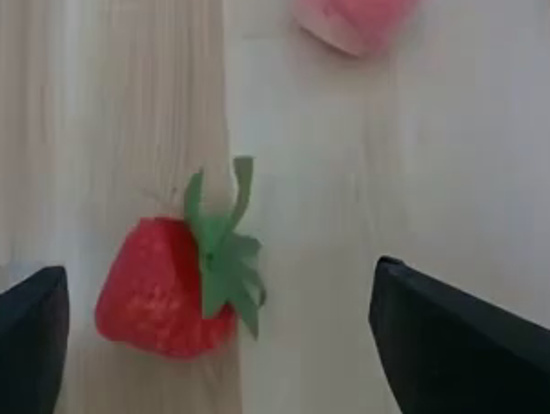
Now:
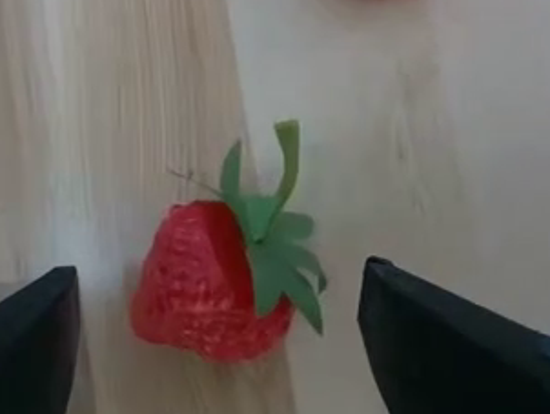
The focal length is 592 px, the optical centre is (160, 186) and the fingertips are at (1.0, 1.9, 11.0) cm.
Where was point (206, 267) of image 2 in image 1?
[163, 274]
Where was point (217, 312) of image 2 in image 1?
[168, 313]
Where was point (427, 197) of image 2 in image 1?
[375, 235]
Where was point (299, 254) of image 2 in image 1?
[245, 270]
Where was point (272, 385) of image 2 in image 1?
[223, 384]
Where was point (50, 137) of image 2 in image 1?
[56, 141]
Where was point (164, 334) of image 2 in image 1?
[122, 330]
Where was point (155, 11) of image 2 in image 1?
[162, 46]
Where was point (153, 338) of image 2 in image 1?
[112, 333]
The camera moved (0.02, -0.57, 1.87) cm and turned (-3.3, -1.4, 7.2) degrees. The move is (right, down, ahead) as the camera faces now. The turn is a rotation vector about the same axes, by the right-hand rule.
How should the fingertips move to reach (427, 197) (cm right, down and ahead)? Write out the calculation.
Match in image 1: (375, 235)
Lens distortion: small
Without the rotation = (375, 235) rotated by (3.3, 1.4, -7.2) degrees = (393, 173)
Parallax in x = 393 - 427 = -34 px
Pixels from centre = 393 - 160 = 233 px
Depth = (focal length × move right - pixels from centre × move ahead) / parallax = (592 × 0.02 - 233 × 1.87) / (-34) = (11.84 - 435.71) / (-34) = -423.87 / (-34) = 12.5 cm
Right of the camera = (x - centre x) × depth / focal length = (427 - 160) × 12.5 / 592 = 5.6 cm
Down from the camera = (y - centre y) × depth / focal length = (197 - 186) × 12.5 / 592 = 0.2 cm
Offset = (right, down, depth) - fingertips = (5.6, 0.2, 12.5) - (1.0, 1.9, 11.0) = (4.6, -1.7, 1.5) cm
Between the fingers? no
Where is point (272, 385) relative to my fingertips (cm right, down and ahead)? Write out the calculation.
Match in image 1: (223, 384)
Lens distortion: small
Without the rotation = (223, 384) rotated by (3.3, 1.4, -7.2) degrees = (258, 337)
Parallax in y = 337 - 385 = -48 px
Pixels from centre = 337 - 186 = 151 px
Depth = (focal length × move down - pixels from centre × move ahead) / parallax = (592 × (-0.57) - 151 × 1.87) / (-48) = (-337.44 - 282.37) / (-48) = -619.81 / (-48) = 12.9 cm
Right of the camera = (x - centre x) × depth / focal length = (272 - 160) × 12.9 / 592 = 2.4 cm
Down from the camera = (y - centre y) × depth / focal length = (385 - 186) × 12.9 / 592 = 4.3 cm
Offset = (right, down, depth) - fingertips = (2.4, 4.3, 12.9) - (1.0, 1.9, 11.0) = (1.4, 2.4, 1.9) cm
Between the fingers? no
